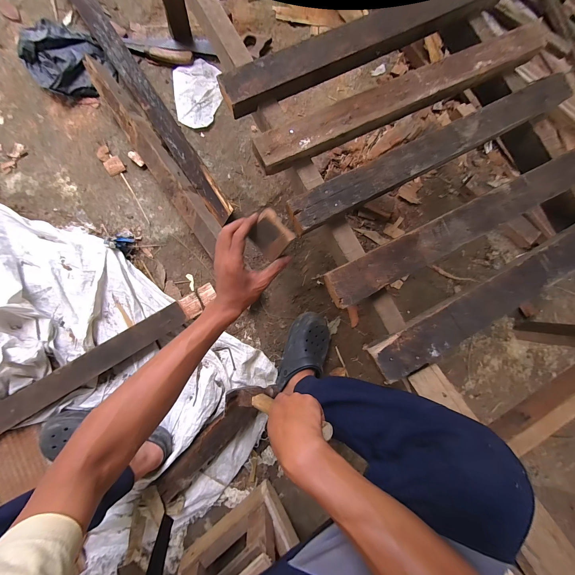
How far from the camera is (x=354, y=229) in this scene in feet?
2.616

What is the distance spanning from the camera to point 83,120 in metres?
0.719

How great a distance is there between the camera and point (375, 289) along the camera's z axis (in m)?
0.428

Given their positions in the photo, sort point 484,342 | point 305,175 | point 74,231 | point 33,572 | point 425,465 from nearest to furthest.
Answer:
point 33,572
point 425,465
point 305,175
point 74,231
point 484,342

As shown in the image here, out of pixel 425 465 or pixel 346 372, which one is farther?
pixel 346 372

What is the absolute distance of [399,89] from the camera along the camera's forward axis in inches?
18.37

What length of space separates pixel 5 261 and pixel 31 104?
18.13 inches

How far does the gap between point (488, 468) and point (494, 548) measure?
75mm

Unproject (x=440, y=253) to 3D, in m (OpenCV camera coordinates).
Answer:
(0.266, -0.060, 0.442)

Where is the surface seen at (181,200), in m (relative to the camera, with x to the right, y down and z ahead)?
(-0.279, -0.229, 0.668)

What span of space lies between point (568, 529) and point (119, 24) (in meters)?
2.026

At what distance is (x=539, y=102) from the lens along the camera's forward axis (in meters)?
0.488

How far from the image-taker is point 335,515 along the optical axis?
0.851ft

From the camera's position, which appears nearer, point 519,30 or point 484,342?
point 519,30

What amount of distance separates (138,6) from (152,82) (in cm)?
26.2

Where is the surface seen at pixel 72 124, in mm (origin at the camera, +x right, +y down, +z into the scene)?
(-600, -455, 712)

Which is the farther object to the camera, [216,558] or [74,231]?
[74,231]

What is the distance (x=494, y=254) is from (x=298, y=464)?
898 millimetres

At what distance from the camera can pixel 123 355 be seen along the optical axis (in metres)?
0.623

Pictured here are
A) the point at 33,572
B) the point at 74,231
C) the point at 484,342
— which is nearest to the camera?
the point at 33,572

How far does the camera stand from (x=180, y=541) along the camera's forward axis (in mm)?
654

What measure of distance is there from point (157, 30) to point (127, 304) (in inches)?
32.83

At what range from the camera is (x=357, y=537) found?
24.9 cm
